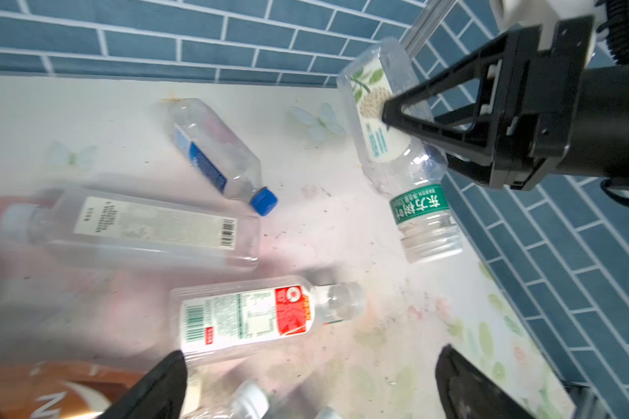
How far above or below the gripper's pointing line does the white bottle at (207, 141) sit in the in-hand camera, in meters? up: 0.021
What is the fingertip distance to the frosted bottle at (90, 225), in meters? 0.220
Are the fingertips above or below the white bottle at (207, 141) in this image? below
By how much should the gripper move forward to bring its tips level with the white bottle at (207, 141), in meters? 0.250
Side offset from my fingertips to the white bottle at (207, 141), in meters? left: 0.120
